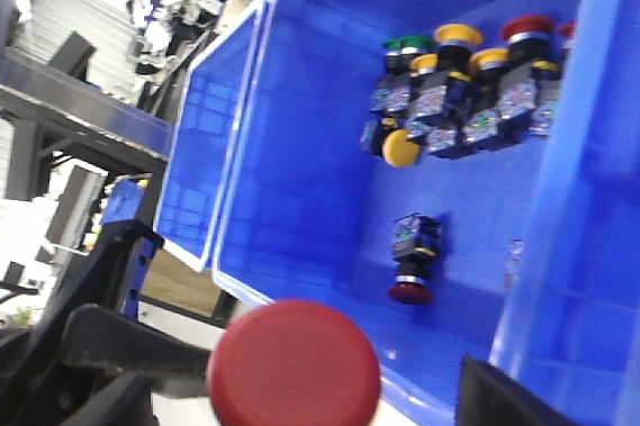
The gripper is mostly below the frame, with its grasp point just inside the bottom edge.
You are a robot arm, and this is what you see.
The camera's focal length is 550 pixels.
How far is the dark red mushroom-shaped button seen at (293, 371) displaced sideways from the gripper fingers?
left 3 mm
